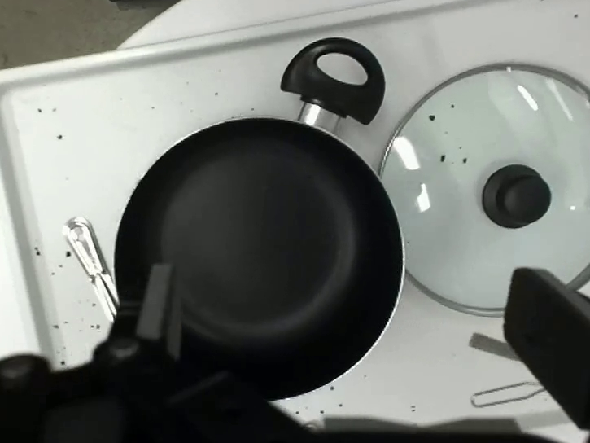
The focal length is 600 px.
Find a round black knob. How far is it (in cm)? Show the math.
Pixel: (515, 195)
Opposite edges: (492, 220), (538, 174)
Size in the image = √((538 - 492)² + (220 - 174)²) = 65 px
Actual size ≈ 6.0 cm
Distance = focal length × actual size / size in the image = 600 × 6.0 / 65 = 55.4 cm
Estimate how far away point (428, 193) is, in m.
0.60
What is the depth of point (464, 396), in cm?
63.3
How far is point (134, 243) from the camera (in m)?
0.56
